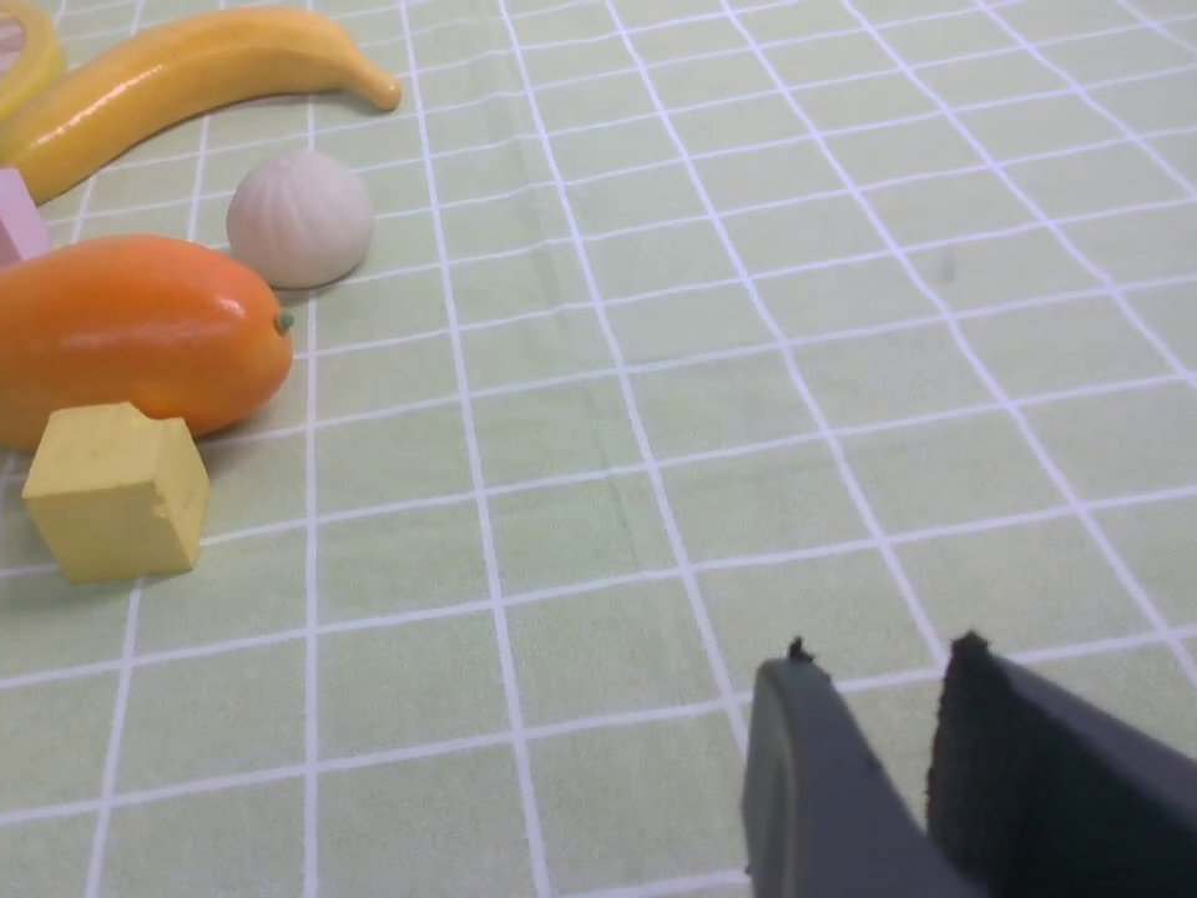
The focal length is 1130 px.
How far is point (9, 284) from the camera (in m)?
0.341
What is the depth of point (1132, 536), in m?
0.282
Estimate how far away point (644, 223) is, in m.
0.407
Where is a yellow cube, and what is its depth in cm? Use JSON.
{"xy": [117, 478], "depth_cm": 30.2}
